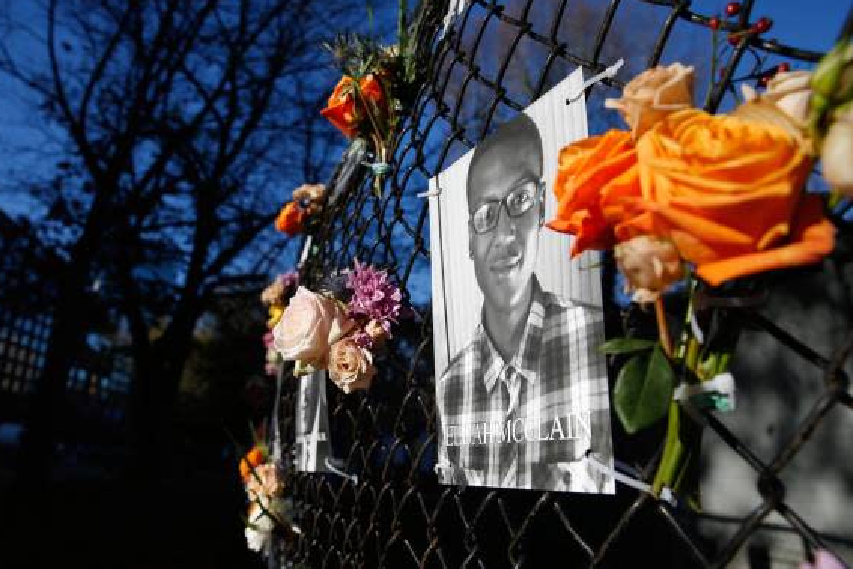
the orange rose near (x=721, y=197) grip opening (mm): 88
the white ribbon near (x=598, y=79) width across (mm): 3
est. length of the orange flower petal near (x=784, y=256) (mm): 56
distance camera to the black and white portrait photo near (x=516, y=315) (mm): 524
